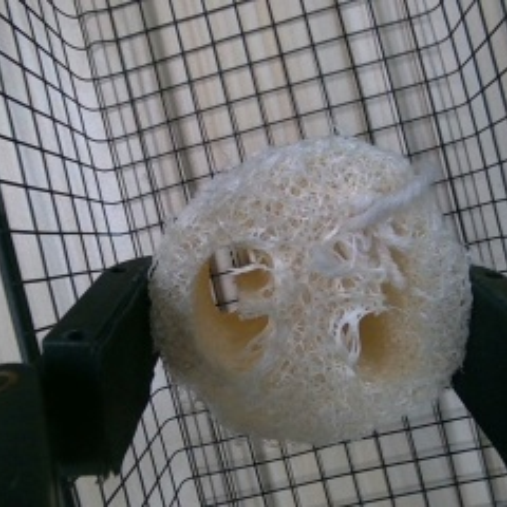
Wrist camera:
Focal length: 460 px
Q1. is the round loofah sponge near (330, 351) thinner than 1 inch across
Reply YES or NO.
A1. NO

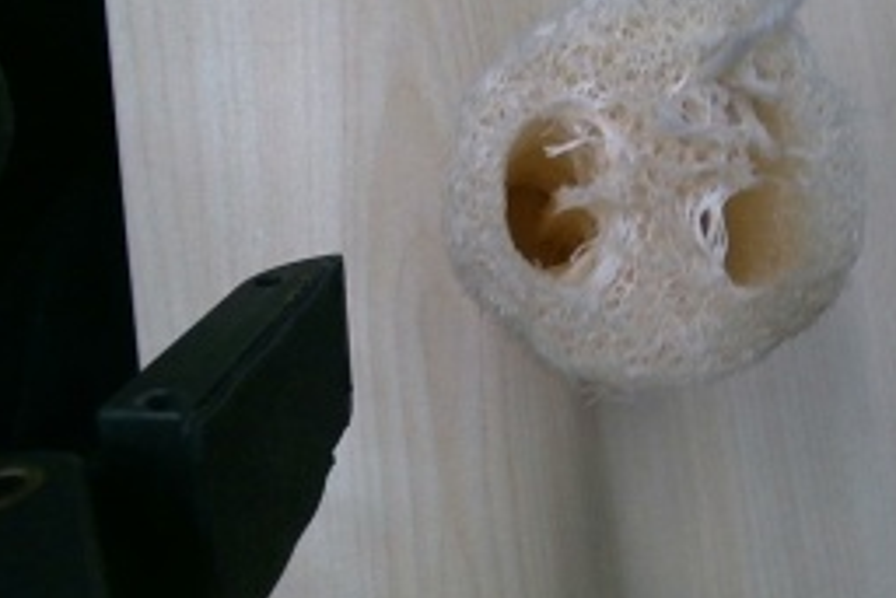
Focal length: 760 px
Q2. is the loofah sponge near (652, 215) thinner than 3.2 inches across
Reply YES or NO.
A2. YES

